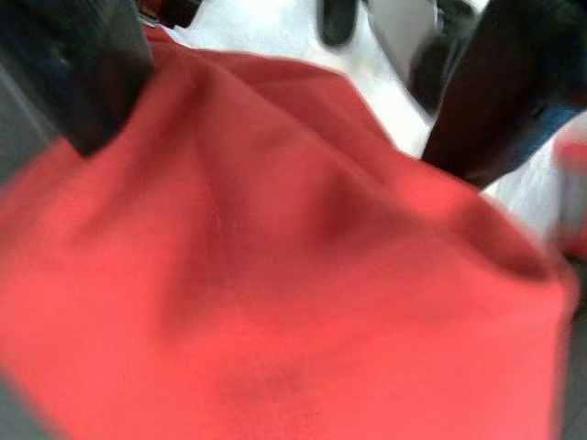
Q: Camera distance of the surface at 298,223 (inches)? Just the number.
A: 2.7
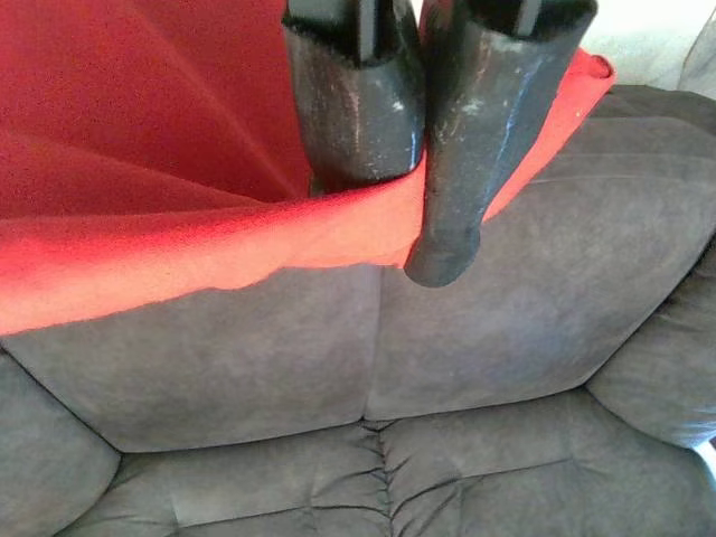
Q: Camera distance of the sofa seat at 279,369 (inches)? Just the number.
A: 25.4
